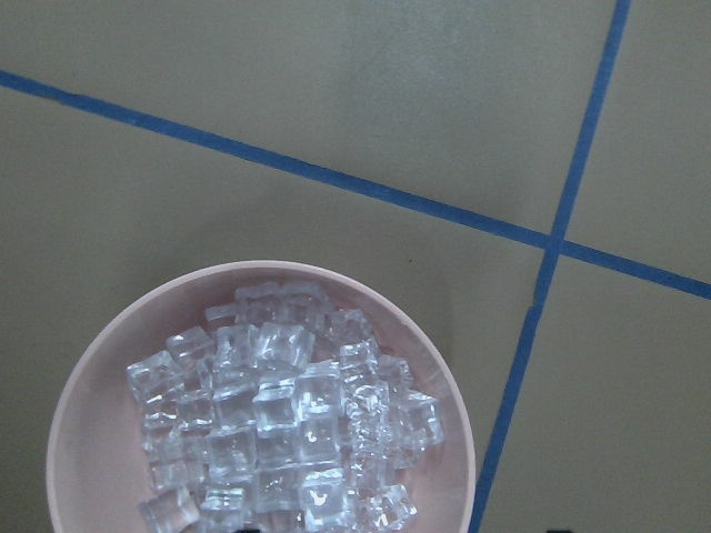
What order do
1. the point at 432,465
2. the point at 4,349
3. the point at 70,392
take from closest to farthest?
1. the point at 70,392
2. the point at 432,465
3. the point at 4,349

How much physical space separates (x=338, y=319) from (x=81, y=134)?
0.694ft

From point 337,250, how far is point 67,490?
7.79 inches

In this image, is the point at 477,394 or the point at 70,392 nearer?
the point at 70,392

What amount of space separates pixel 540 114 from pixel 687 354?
0.19 meters

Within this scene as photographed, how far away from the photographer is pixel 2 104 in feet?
1.10

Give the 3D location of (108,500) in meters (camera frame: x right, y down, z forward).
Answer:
(-0.132, 0.126, 0.273)

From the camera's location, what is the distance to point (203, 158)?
33.9 cm

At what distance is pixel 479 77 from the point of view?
0.35 metres

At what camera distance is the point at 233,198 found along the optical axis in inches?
13.38

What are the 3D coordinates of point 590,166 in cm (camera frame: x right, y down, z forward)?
(15.8, -6.7, 34.8)

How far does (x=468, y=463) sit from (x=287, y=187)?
0.661ft

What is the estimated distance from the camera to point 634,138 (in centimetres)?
34.9

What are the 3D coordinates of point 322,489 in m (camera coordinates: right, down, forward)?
(-0.019, 0.124, 0.284)

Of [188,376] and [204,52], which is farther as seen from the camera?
[204,52]

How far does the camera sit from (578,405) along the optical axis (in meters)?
0.35

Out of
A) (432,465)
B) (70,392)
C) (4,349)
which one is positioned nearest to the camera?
(70,392)

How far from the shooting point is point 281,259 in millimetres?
341

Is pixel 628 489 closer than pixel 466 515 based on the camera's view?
No

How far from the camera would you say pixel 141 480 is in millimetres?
296

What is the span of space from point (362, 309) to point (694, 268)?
239mm

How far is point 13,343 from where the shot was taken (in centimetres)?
33.4

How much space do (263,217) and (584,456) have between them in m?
0.27
